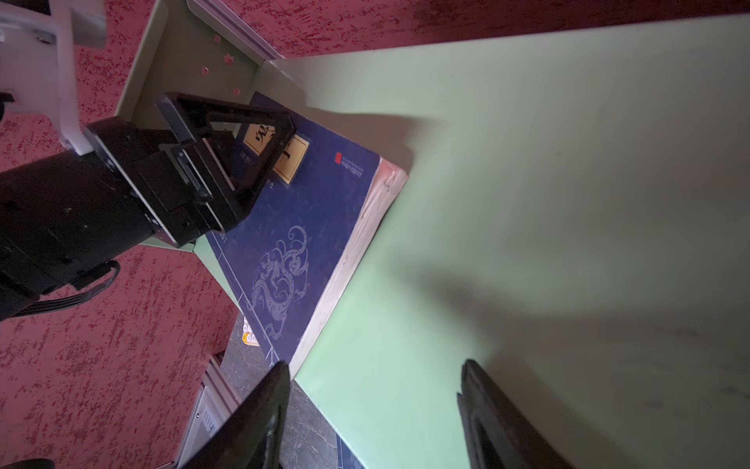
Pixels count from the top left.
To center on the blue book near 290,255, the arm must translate left.
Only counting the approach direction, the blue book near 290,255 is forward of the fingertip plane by 7.5 cm.
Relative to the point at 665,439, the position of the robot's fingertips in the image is higher.
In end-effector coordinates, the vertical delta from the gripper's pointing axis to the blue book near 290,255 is 0.3 cm up.
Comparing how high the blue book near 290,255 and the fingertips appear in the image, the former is higher.
